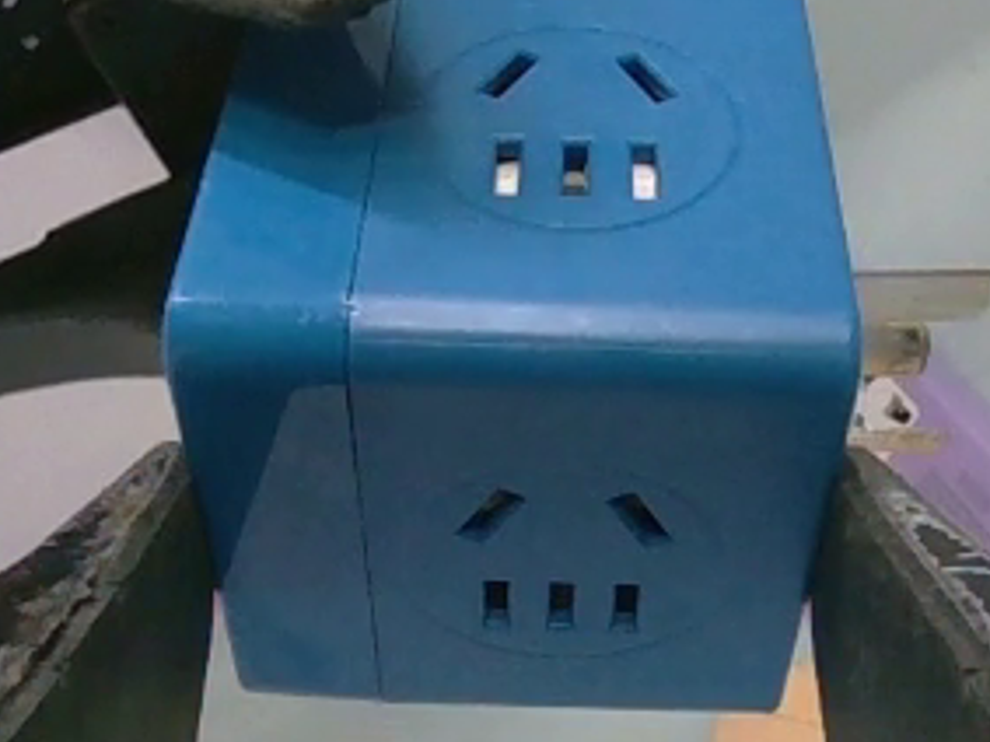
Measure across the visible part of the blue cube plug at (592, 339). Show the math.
Actual size ≈ 5.7 cm
Endpoints: (165, 327), (858, 347)
Apparent size = √((858 - 165)² + (347 - 327)²) = 693 px
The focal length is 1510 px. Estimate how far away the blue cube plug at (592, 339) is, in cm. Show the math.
Depth = focal length · actual size / apparent size = 1510 · 5.7 / 693 = 12.4 cm
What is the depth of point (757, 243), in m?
0.131
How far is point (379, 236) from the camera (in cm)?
13.1
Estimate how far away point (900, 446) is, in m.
0.442
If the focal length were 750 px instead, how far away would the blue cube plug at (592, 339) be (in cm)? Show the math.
Depth = focal length · actual size / apparent size = 750 · 5.7 / 693 = 6.2 cm
